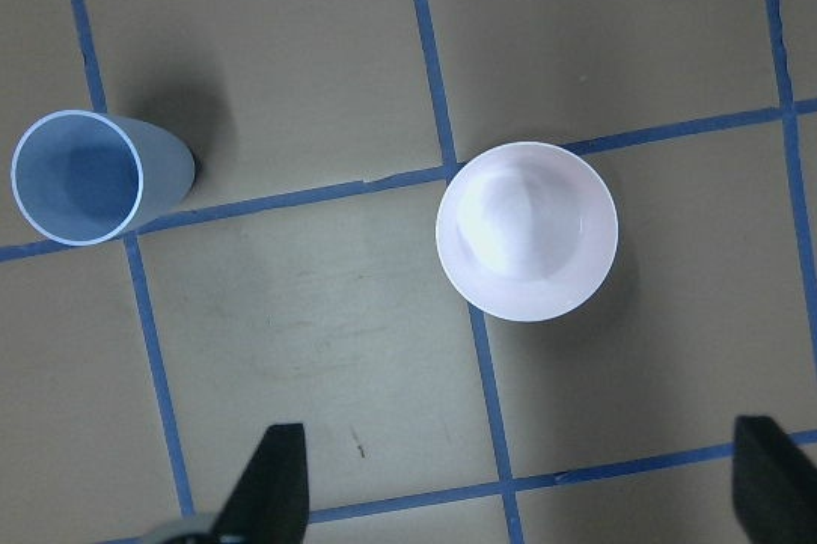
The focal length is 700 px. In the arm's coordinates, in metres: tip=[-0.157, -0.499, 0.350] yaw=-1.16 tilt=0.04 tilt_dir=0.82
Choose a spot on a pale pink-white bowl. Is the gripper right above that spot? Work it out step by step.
Pale pink-white bowl: pixel (528, 228)
Spot straight below the gripper: (489, 227)
Gap right in the picture ≈ 0.028 m
Gap up in the picture ≈ -0.001 m
Picture right, in the arm's axes = (cos(yaw), sin(yaw)) = (cos(-1.16), sin(-1.16)) = (0.399, -0.917)
Picture up, in the arm's axes = (-sin(yaw), cos(yaw)) = (0.917, 0.399)
Move = gap right · picture right + gap up · picture up = 0.028 · (0.399, -0.917) + (-0.001) · (0.917, 0.399) = (0.010, -0.026) m
Goal = tip + move = (-0.157, -0.499) + (0.010, -0.026) = (-0.147, -0.525) m
Distance to move = √(0.010² + (-0.026)²) = 0.028 m
Lined up (within 0.02 m)? 0.028 ≥ 0.02, so no
